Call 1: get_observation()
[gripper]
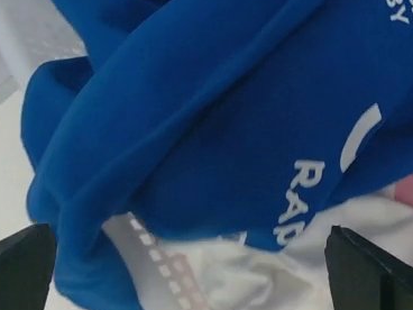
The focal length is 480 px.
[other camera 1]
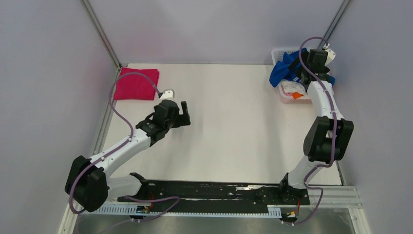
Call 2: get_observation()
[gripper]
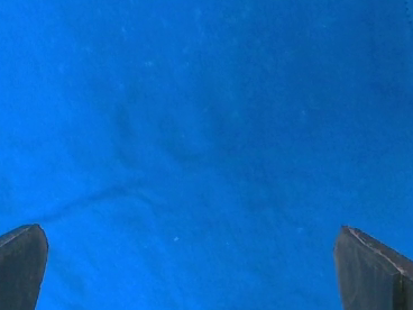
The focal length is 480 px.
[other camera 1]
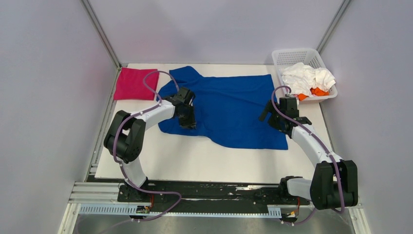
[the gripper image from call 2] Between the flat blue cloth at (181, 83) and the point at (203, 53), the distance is 17 mm.
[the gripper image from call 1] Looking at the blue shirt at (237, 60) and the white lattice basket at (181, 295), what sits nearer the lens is the blue shirt.
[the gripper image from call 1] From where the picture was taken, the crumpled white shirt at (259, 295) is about 215 mm away.
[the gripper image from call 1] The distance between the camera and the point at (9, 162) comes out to 434 mm.
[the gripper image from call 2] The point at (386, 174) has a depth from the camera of 196 mm.
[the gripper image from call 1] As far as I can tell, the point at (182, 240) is 182 mm from the camera.
